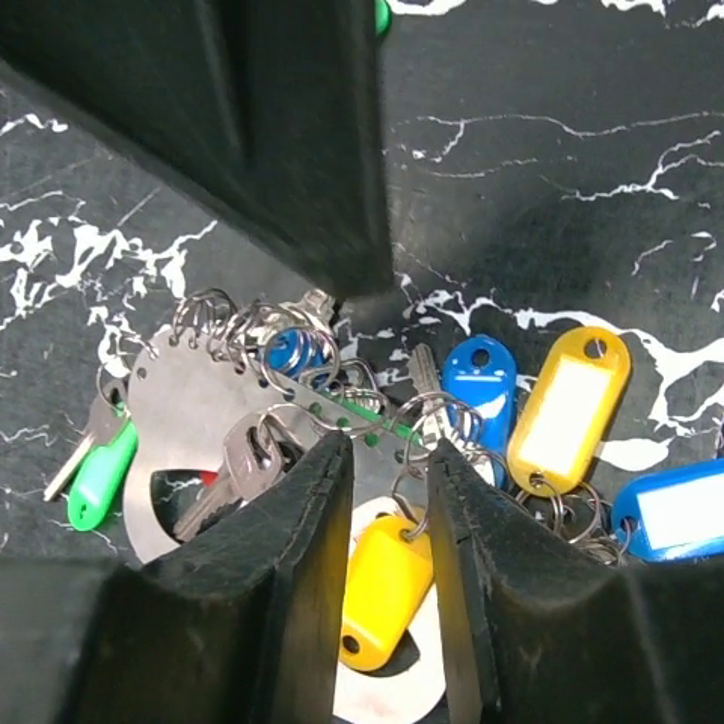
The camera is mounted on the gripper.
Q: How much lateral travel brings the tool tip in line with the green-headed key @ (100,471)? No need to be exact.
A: 0.10 m left
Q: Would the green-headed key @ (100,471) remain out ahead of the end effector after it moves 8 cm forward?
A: no
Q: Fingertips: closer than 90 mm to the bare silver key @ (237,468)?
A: yes
